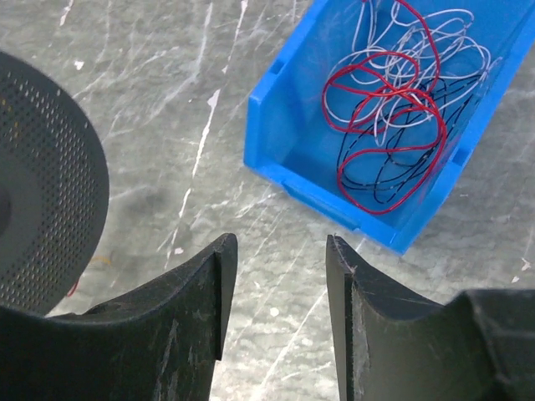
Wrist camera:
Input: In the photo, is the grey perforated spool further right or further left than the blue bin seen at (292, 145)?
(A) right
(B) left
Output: B
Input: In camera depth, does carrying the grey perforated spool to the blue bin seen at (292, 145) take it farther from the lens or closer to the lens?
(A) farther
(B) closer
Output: A
